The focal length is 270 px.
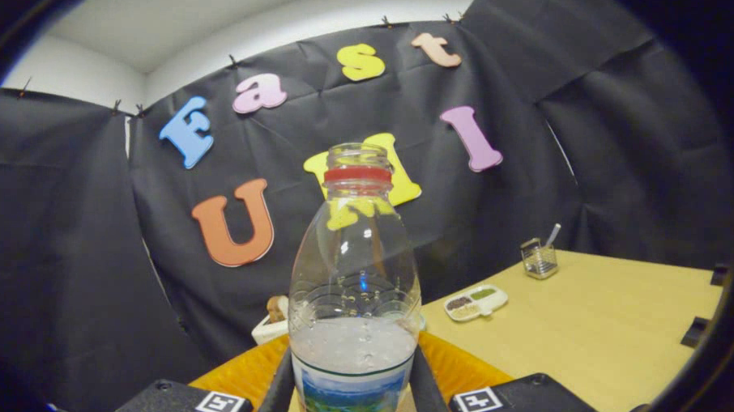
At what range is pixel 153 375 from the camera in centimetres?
45.3

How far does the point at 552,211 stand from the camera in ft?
2.98

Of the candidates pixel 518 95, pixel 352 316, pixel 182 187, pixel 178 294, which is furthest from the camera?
pixel 518 95

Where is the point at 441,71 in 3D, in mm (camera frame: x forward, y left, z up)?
(1011, -342, 695)

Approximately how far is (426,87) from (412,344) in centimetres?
111.3

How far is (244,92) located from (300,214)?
0.69m

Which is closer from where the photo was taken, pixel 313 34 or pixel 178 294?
pixel 178 294

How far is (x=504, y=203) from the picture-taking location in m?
0.91

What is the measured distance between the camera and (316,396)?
0.278 feet

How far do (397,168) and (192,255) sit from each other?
82.3cm

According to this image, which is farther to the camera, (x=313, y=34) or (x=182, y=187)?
(x=313, y=34)

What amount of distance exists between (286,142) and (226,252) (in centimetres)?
50.9

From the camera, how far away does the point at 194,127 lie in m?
0.93

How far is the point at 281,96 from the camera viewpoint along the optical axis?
0.97 metres

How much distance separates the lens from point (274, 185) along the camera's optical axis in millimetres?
885

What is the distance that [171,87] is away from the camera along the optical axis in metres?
1.05

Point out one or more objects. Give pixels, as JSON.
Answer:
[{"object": "wooden counter", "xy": [600, 326]}]

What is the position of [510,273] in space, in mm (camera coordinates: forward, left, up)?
(715, -453, -229)
